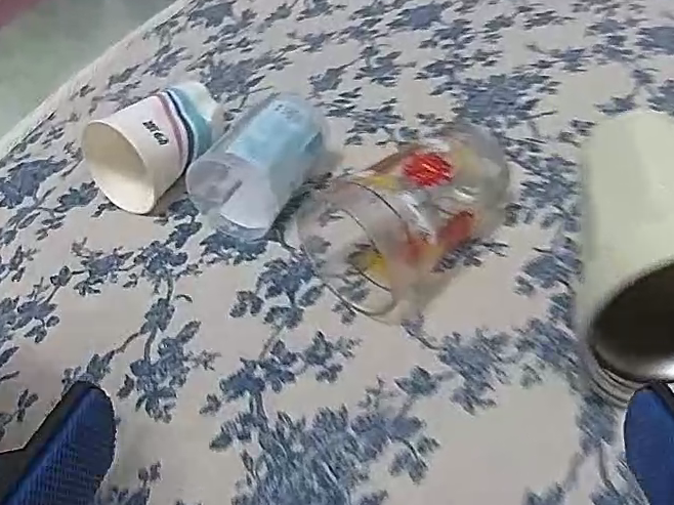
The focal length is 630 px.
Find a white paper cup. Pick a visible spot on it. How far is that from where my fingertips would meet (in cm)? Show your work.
Where the fingertips would meet: at (374, 388), depth ≈ 12.9 cm
White paper cup: at (136, 150), depth ≈ 37.1 cm
Ahead = object depth − fingertip depth = 37.1 − 12.9 = 24.2 cm
Right of the fingertips ≈ -14.5 cm
Down from the fingertips ≈ -7.7 cm
Distance = √(ahead² + right² + down²) = √(24.2² + (-14.5)² + (-7.7)²) = 29.2 cm
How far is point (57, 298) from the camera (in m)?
0.352
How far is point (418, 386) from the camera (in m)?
0.278
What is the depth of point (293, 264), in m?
0.350
